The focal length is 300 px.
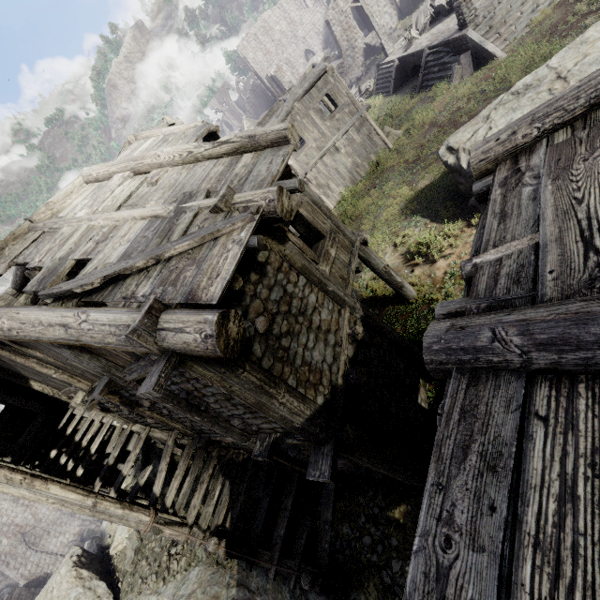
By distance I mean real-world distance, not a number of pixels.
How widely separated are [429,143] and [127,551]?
21999 millimetres

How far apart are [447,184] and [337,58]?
36.1 m

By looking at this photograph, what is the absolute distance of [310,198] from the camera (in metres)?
7.14

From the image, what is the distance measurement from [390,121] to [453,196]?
11462 millimetres

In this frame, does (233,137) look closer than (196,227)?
No

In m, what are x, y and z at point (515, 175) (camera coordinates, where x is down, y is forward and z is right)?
(-1.09, 2.62, 1.88)

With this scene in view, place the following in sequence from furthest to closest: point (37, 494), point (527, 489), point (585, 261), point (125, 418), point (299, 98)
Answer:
point (299, 98), point (125, 418), point (37, 494), point (585, 261), point (527, 489)

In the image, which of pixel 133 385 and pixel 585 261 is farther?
pixel 133 385

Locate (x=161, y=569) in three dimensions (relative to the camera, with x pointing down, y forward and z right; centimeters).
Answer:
(960, 1069, -493)

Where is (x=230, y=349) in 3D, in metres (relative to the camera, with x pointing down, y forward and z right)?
(0.56, 3.44, -0.80)

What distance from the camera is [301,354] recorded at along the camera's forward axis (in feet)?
16.9

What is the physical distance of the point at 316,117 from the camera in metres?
15.8

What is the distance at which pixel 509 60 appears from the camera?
527 inches

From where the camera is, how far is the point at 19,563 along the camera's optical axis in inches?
972

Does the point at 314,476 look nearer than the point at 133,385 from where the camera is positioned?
Yes

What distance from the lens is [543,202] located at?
2.17m

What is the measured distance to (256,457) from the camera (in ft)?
19.0

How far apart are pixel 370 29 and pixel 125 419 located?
4702 cm

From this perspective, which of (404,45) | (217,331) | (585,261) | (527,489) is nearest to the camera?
(527,489)

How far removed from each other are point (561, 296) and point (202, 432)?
26.9 feet

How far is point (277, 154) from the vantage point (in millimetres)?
5922

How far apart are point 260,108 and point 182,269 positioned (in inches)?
2896

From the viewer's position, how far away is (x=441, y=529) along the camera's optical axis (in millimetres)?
1542
